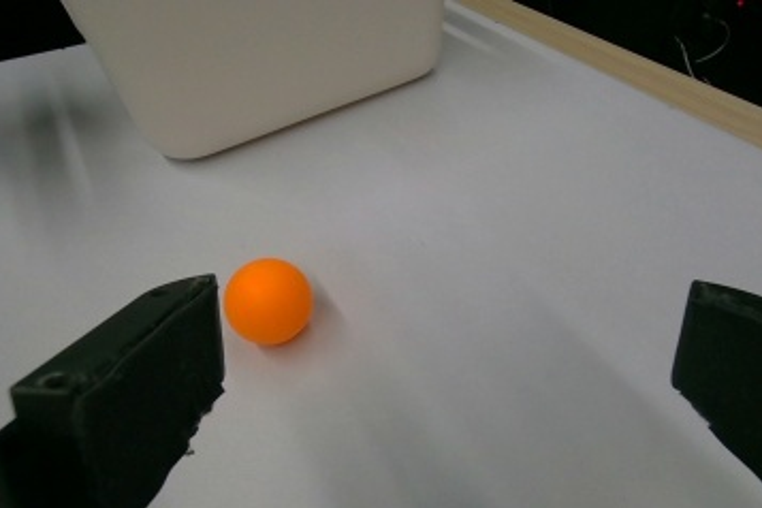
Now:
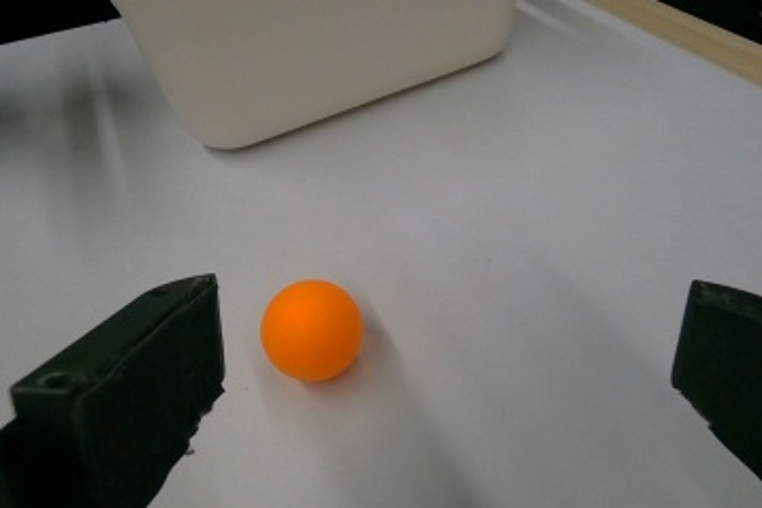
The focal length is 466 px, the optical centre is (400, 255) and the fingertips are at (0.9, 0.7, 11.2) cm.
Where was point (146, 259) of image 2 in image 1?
[115, 256]
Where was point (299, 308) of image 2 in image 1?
[256, 284]
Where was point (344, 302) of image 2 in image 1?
[296, 279]
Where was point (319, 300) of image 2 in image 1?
[274, 277]
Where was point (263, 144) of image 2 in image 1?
[220, 154]
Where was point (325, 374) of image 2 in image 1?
[280, 338]
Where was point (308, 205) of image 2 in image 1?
[263, 205]
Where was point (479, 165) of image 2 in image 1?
[415, 167]
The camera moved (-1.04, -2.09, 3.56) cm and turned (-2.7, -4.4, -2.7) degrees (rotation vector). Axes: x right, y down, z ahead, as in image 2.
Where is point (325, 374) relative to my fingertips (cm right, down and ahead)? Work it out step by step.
Match in image 1: (280, 338)
Lens distortion: small
Without the rotation = (280, 338) rotated by (2.7, 4.4, 2.7) degrees = (315, 310)
Parallax in y = 310 - 374 = -64 px
Pixels from centre = 310 - 255 = 55 px
Depth = (focal length * move down - pixels from centre * move ahead) / parallax = (466 * (-2.09) - 55 * 3.56) / (-64) = (-973.94 - 195.8) / (-64) = -1169.74 / (-64) = 18.3 cm
Right of the camera = (x - centre x) * depth / focal length = (325 - 400) * 18.3 / 466 = -2.9 cm
Down from the camera = (y - centre y) * depth / focal length = (374 - 255) * 18.3 / 466 = 4.7 cm
From the fingertips = (right, down, depth) - fingertips = (-2.9, 4.7, 18.3) - (0.9, 0.7, 11.2) = (-3.8, 4.0, 7.1) cm
Is that point where the fingertips would close? no
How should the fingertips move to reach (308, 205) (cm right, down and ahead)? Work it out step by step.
Match in image 1: (263, 205)
Lens distortion: small
Without the rotation = (263, 205) rotated by (2.7, 4.4, 2.7) degrees = (303, 178)
Parallax in y = 178 - 205 = -27 px
Pixels from centre = 178 - 255 = -77 px
Depth = (focal length * move down - pixels from centre * move ahead) / parallax = (466 * (-2.09) - (-77) * 3.56) / (-27) = (-973.94 - (-274.12)) / (-27) = -699.82 / (-27) = 25.9 cm
Right of the camera = (x - centre x) * depth / focal length = (308 - 400) * 25.9 / 466 = -5.1 cm
Down from the camera = (y - centre y) * depth / focal length = (205 - 255) * 25.9 / 466 = -2.8 cm
From the fingertips = (right, down, depth) - fingertips = (-5.1, -2.8, 25.9) - (0.9, 0.7, 11.2) = (-6.0, -3.5, 14.7) cm
Is that point where the fingertips would close? no
